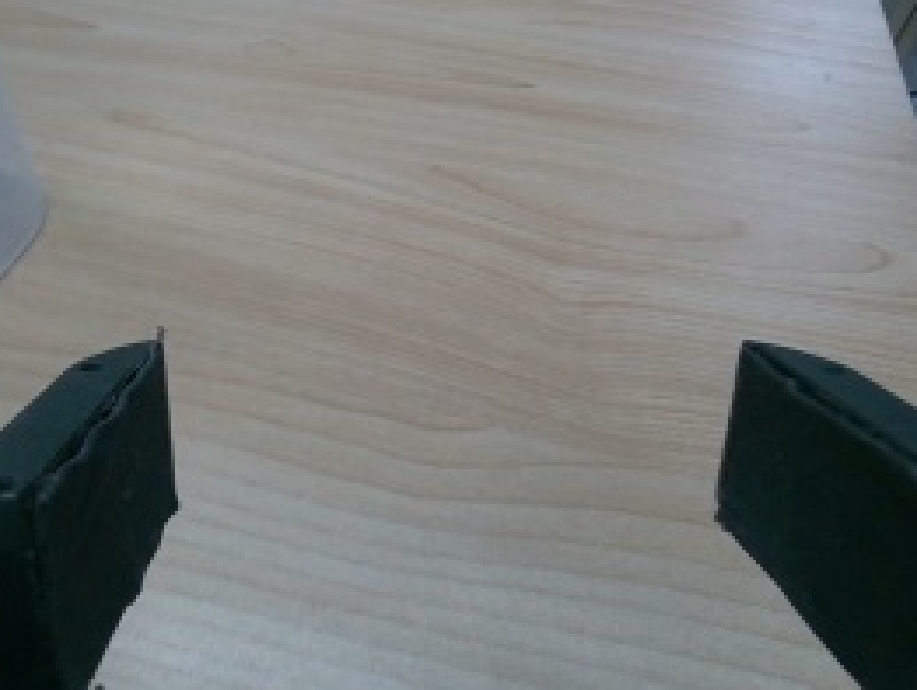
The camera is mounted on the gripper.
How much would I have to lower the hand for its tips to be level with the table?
The tips are 6.7 cm up.
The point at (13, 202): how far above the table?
Its height is 1.5 cm.
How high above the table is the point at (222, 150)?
Its height is 0.0 cm.
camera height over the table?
The camera is at 15.8 cm.
